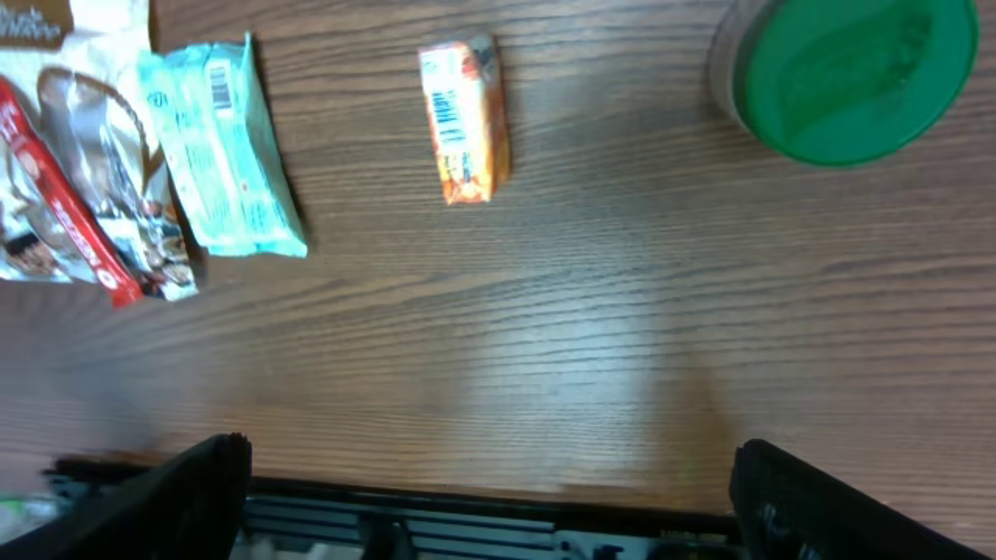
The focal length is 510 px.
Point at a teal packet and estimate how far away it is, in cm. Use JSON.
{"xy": [203, 91], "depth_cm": 29.2}
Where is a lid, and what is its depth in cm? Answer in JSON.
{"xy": [852, 64], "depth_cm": 15.8}
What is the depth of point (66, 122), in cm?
31.6
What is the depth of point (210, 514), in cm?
8.3
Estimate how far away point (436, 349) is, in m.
0.358
